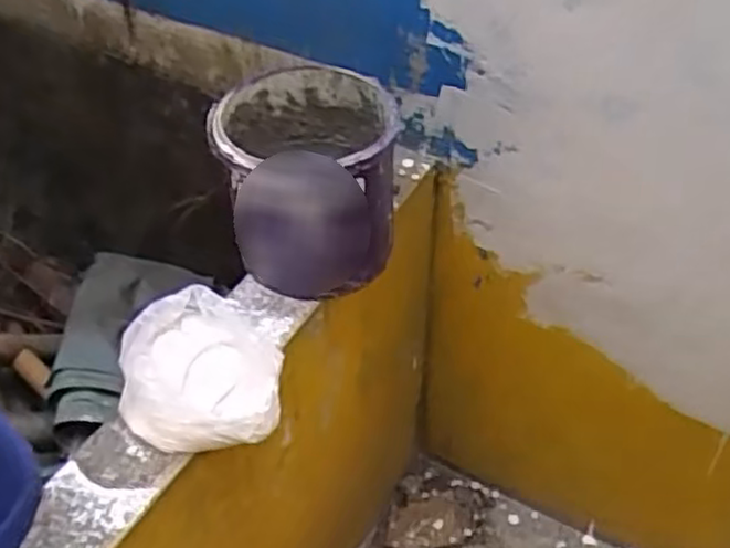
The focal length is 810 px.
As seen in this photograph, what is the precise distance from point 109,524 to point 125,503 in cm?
2.2

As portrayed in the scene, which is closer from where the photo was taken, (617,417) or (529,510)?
(617,417)

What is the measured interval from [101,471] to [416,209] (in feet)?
1.608

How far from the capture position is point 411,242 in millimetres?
1069

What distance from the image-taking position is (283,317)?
2.878 ft

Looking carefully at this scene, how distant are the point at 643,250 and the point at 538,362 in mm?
283

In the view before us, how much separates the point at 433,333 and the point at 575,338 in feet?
0.808

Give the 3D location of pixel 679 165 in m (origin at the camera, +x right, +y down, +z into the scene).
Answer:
(0.354, -0.122, 0.874)

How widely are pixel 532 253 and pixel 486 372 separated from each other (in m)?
0.278

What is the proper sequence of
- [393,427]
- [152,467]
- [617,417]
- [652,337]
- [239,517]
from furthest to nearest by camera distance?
[393,427], [617,417], [652,337], [239,517], [152,467]

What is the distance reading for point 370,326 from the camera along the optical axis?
103.3cm

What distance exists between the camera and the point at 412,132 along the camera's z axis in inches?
40.34

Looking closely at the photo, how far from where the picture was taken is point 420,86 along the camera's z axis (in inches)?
38.41

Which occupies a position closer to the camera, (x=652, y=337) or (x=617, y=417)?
(x=652, y=337)

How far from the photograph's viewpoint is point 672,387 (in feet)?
3.489

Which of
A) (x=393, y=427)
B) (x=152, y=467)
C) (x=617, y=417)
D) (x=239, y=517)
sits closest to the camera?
(x=152, y=467)

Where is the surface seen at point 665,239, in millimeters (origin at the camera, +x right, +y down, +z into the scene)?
(363, -42, 945)

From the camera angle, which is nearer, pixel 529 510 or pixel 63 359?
pixel 63 359

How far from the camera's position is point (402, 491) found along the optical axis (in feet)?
4.813

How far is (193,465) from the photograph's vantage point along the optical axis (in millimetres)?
766

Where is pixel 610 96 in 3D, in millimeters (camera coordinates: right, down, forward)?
(270, -195, 863)

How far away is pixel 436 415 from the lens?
1.414 m

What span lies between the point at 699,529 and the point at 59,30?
126.4cm
